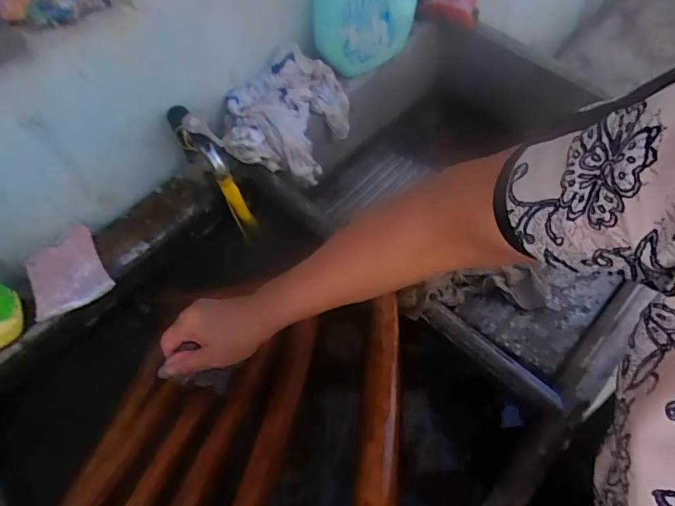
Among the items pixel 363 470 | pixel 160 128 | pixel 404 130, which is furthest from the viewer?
pixel 404 130

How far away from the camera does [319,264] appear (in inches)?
16.55

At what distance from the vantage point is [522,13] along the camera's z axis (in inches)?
45.67

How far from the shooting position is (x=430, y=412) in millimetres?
611

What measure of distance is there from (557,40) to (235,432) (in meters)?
1.48

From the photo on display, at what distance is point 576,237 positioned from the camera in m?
0.26

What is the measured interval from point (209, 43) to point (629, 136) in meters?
0.65

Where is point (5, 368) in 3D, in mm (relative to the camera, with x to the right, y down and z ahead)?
(-399, 138, 567)

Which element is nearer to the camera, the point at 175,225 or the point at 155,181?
the point at 175,225

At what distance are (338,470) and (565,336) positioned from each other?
32.5cm

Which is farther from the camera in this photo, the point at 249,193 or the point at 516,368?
the point at 249,193

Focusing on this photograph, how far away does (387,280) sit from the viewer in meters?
0.41

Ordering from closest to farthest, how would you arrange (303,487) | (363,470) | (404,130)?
(363,470), (303,487), (404,130)

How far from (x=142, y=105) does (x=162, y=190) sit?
12.2cm

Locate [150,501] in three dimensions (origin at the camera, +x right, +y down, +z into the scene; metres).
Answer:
(-0.152, 0.201, 0.382)

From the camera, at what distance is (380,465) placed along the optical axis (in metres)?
0.40

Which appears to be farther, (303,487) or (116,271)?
(116,271)

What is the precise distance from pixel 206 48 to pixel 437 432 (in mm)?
642

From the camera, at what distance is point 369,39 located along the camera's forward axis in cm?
72.7

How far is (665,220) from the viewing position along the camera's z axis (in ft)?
0.72

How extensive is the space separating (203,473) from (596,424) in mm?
496

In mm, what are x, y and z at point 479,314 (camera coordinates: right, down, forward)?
(191, 83, 637)

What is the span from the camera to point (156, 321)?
650 millimetres
